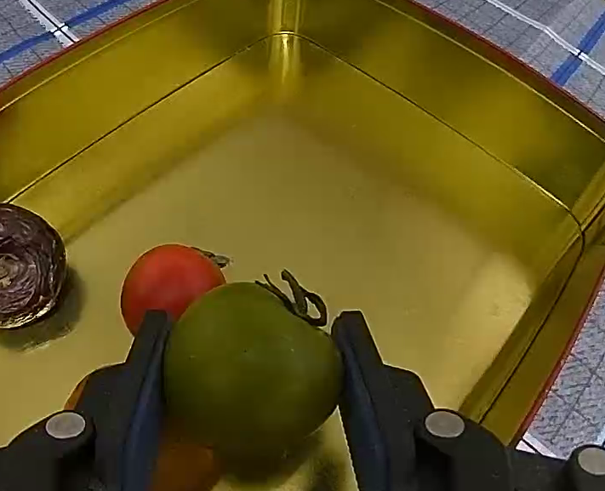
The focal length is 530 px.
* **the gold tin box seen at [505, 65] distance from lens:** 17.7 cm
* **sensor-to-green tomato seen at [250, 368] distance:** 9.3 cm
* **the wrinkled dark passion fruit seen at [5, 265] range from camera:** 13.9 cm
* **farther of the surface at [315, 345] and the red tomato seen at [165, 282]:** The red tomato seen at [165, 282]
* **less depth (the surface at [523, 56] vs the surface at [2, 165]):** The surface at [2, 165]
